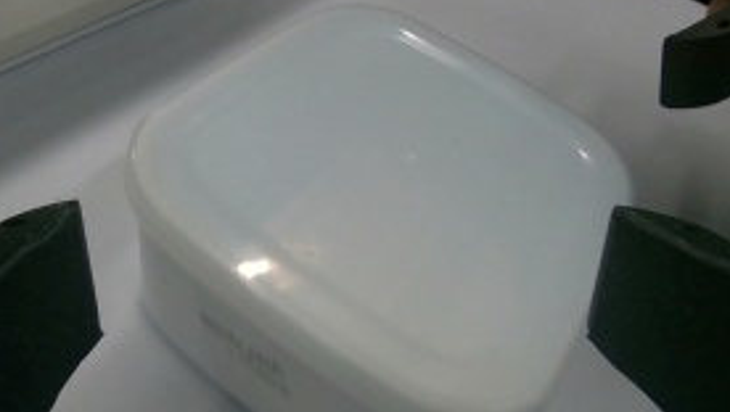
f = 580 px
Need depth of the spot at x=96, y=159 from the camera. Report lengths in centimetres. About 20 cm.
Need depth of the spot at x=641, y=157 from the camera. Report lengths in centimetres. About 32 cm.
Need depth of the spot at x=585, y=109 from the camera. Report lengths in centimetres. About 33 cm.
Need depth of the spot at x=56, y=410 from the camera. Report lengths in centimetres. About 14 cm.
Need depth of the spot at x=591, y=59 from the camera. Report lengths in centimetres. About 38 cm.
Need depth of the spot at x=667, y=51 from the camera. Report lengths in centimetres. About 15 cm.
